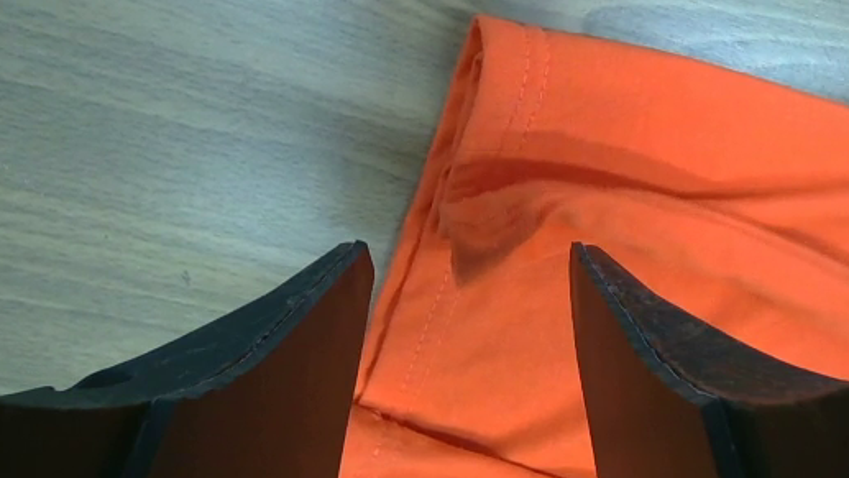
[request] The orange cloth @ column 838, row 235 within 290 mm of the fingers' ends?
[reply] yes
